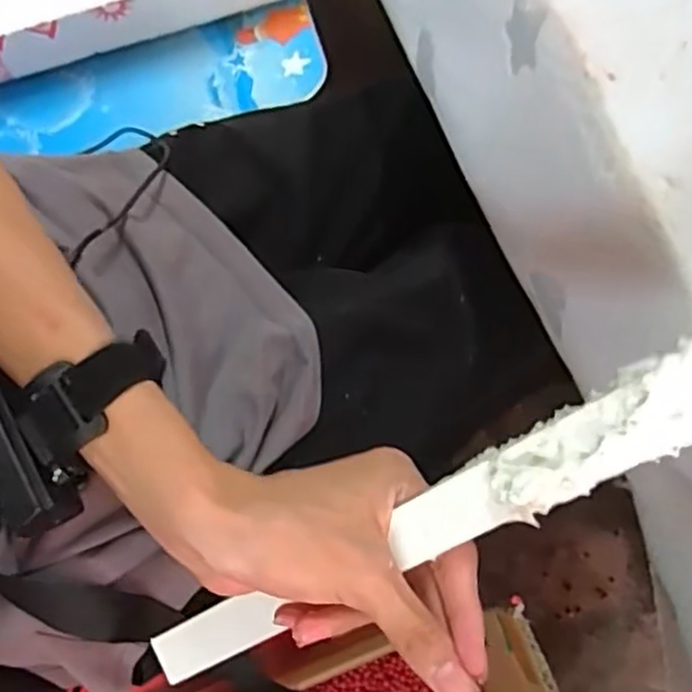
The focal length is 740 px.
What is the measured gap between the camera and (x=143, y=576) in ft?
1.215

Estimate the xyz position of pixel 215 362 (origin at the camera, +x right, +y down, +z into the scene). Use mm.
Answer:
(-77, 12, 431)

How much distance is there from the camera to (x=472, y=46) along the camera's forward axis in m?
0.490

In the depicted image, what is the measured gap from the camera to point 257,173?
552 millimetres

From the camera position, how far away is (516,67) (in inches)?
17.59

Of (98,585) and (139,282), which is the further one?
(139,282)

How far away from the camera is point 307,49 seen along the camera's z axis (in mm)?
649

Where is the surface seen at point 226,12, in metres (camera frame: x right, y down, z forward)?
(-0.102, -0.271, 0.654)

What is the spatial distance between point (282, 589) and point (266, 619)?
5.4 cm

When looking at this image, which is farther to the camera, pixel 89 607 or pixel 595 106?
pixel 595 106

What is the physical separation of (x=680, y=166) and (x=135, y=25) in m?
0.450

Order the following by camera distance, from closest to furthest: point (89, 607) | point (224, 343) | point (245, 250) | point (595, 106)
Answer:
1. point (89, 607)
2. point (595, 106)
3. point (224, 343)
4. point (245, 250)

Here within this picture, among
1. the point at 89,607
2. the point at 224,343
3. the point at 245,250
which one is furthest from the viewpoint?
the point at 245,250

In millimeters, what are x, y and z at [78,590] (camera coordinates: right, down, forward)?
(-130, 118, 340)

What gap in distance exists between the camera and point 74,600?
0.338 m

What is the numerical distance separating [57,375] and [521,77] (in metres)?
0.306

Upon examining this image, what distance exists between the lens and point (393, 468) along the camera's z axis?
1.008 ft

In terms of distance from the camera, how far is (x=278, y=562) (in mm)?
270

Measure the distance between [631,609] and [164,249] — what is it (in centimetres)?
79.3

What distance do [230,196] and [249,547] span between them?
0.333 meters

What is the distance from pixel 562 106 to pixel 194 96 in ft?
1.124

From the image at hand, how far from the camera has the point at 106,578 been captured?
0.349 meters

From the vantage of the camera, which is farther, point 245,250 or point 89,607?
point 245,250
